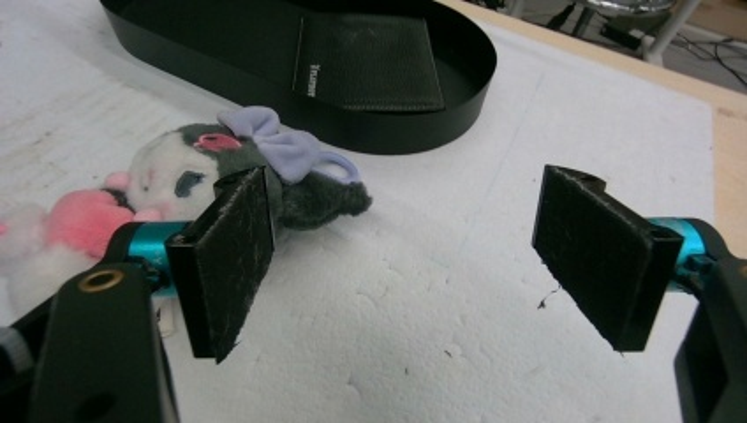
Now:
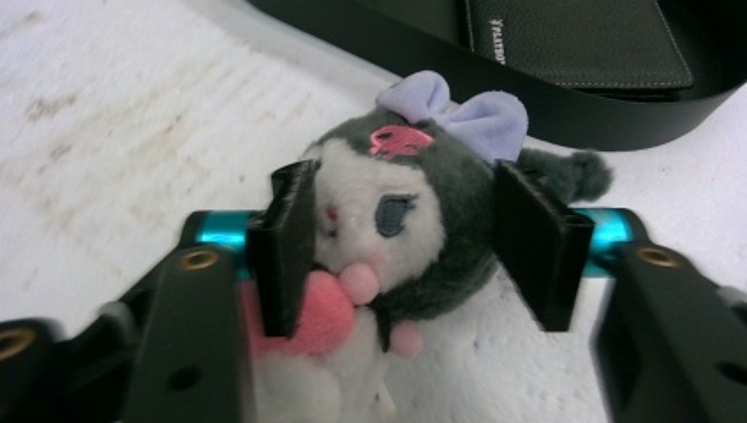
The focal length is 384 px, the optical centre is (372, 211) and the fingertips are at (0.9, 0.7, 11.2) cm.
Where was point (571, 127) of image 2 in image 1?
[365, 140]
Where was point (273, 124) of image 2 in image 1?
[130, 138]
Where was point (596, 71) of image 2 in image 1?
[379, 99]
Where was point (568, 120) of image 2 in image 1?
[362, 134]
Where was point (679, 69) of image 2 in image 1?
[436, 98]
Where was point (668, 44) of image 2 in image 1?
[433, 82]
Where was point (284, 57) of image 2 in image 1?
[150, 91]
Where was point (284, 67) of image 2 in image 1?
[148, 98]
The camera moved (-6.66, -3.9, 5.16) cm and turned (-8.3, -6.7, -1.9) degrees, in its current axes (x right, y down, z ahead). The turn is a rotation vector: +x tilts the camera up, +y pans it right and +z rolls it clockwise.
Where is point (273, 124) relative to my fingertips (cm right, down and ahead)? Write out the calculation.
Same point in image 1: (130, 138)
Lens distortion: small
Corrected for the turn = (130, 138) rotated by (8.3, 6.7, 1.9) degrees = (184, 78)
Shift in x = 184 - 273 = -89 px
Pixels from centre = 184 - 372 = -188 px
Depth = (focal length * move right - pixels from centre * move ahead) / shift = (384 * (-6.66) - (-188) * 5.16) / (-89) = (-2557.44 - (-970.08)) / (-89) = -1587.36 / (-89) = 17.8 cm
Right of the camera = (x - centre x) * depth / focal length = (273 - 372) * 17.8 / 384 = -4.6 cm
Down from the camera = (y - centre y) * depth / focal length = (124 - 211) * 17.8 / 384 = -4.0 cm
Offset = (right, down, depth) - fingertips = (-4.6, -4.0, 17.8) - (0.9, 0.7, 11.2) = (-5.5, -4.7, 6.6) cm
Is that point where the fingertips would close? no
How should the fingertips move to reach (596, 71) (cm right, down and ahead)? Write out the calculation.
Same point in image 1: (379, 99)
Lens distortion: small
Corrected for the turn = (379, 99) rotated by (8.3, 6.7, 1.9) degrees = (431, 35)
Shift in x = 431 - 596 = -165 px
Pixels from centre = 431 - 372 = 59 px
Depth = (focal length * move right - pixels from centre * move ahead) / shift = (384 * (-6.66) - 59 * 5.16) / (-165) = (-2557.44 - 304.44) / (-165) = -2861.88 / (-165) = 17.3 cm
Right of the camera = (x - centre x) * depth / focal length = (596 - 372) * 17.3 / 384 = 10.1 cm
Down from the camera = (y - centre y) * depth / focal length = (71 - 211) * 17.3 / 384 = -6.3 cm
Offset = (right, down, depth) - fingertips = (10.1, -6.3, 17.3) - (0.9, 0.7, 11.2) = (9.2, -7.0, 6.1) cm
Is that point where the fingertips would close? no
